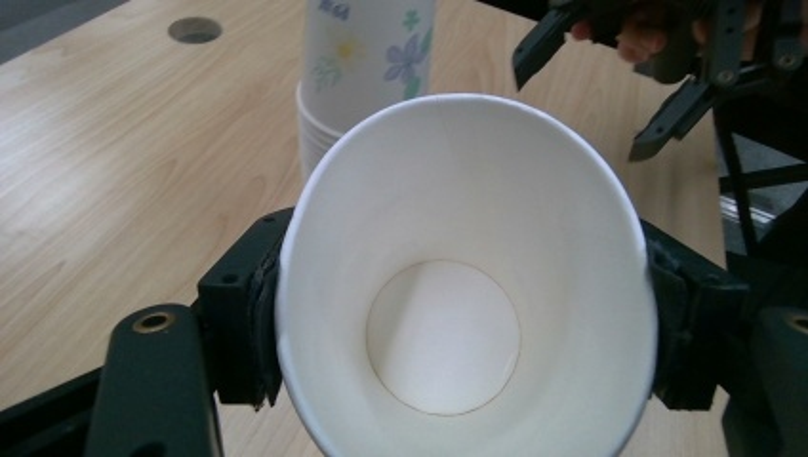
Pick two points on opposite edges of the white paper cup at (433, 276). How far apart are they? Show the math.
Actual size ≈ 6.8 cm
Edges: (281, 276), (646, 276)
Apparent size = 646 − 281 = 365 px
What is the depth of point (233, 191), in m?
0.295
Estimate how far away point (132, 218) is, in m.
0.271
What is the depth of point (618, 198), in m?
0.080
